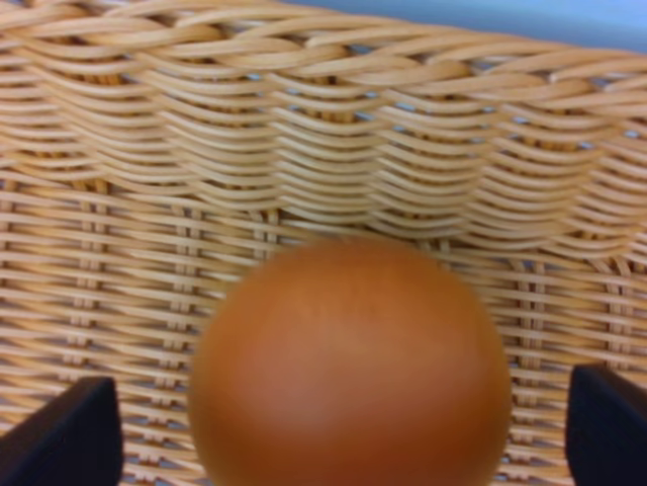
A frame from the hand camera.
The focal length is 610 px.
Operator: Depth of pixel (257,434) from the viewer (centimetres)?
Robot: 12.7 centimetres
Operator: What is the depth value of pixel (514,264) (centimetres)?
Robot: 17.0 centimetres
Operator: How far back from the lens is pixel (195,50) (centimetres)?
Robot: 12.8 centimetres
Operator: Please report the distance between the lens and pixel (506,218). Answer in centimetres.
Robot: 16.0 centimetres
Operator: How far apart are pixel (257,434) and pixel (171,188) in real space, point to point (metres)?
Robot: 0.071 metres
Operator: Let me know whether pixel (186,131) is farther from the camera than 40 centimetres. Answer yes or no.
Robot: no
